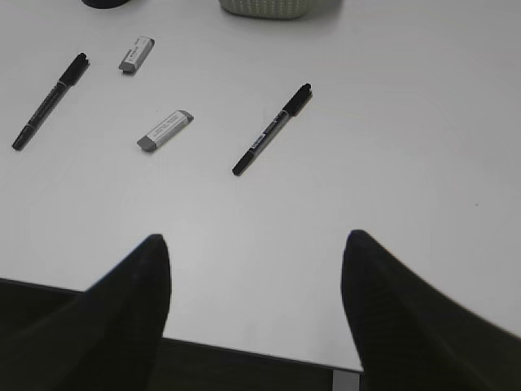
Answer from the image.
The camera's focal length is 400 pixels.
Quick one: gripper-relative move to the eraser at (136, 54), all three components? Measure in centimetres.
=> 13.4 centimetres to the left, then 1.3 centimetres up, then 38.9 centimetres forward
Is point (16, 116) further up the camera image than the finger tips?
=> yes
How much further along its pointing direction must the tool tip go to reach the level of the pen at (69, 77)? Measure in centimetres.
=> about 36.5 centimetres
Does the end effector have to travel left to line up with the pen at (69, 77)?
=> yes
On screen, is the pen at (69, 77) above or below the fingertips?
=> above
